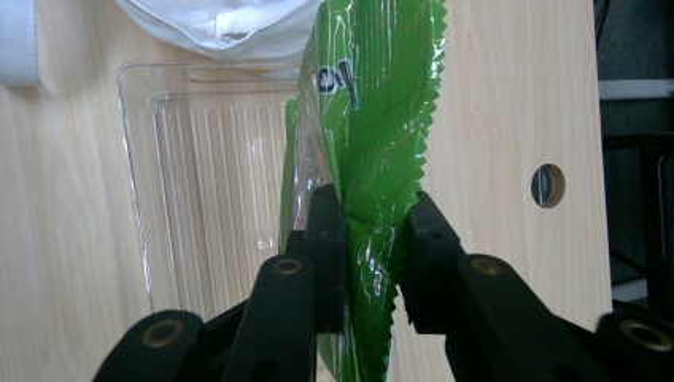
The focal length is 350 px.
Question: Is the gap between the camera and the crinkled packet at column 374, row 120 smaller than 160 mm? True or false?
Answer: true

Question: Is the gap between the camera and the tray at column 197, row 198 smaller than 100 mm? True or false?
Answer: false

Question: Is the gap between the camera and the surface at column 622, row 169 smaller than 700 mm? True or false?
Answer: false

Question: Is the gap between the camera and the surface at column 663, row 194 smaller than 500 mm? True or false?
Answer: false

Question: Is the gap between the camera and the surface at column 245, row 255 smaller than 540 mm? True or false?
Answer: true

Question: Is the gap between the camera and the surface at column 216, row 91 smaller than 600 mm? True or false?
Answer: true

